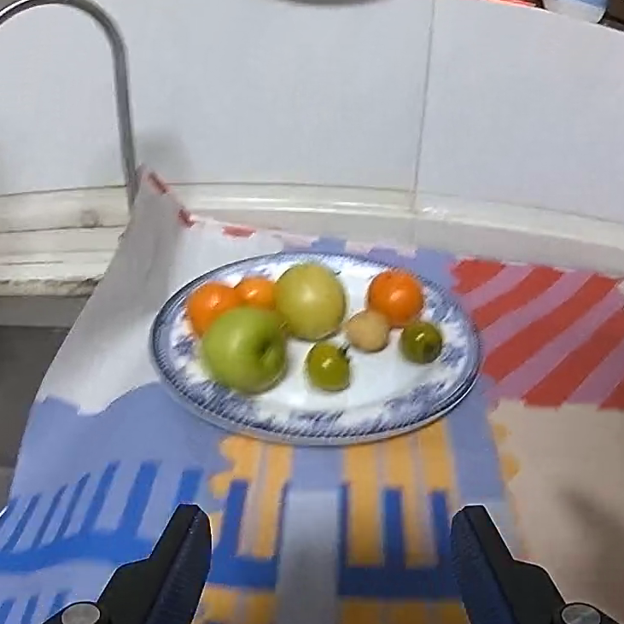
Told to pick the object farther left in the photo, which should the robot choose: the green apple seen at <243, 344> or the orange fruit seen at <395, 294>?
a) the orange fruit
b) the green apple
b)
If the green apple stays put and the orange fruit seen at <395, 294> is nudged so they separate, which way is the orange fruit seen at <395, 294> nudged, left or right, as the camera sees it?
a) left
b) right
b)
